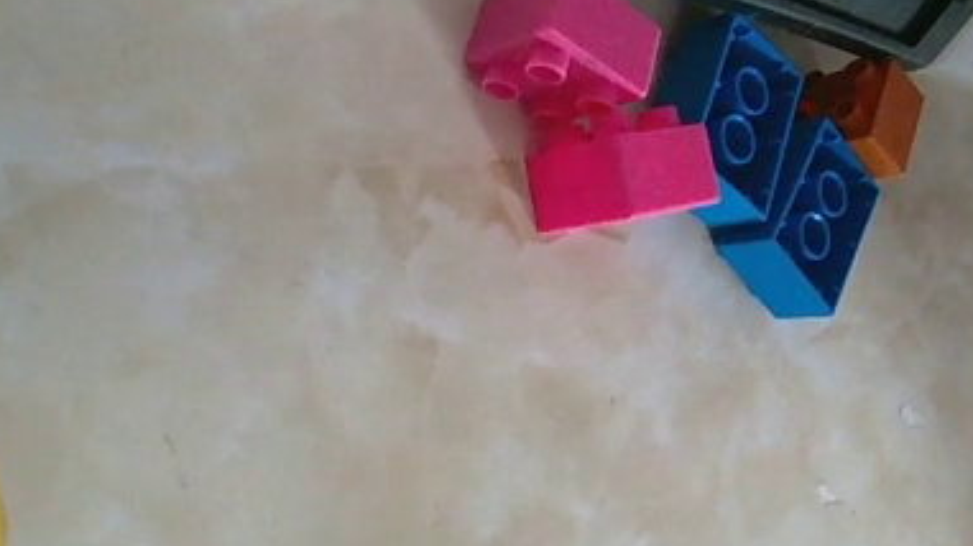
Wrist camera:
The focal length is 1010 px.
Counting the bright blue brick at 726,77 and the orange-brown lego at 874,103, how many lie further right in the image than the orange-brown lego at 874,103: none or one? Answer: none
Would a rightward swipe starting at the orange-brown lego at 874,103, as seen by the camera, head toward the bright blue brick at 726,77? Answer: no
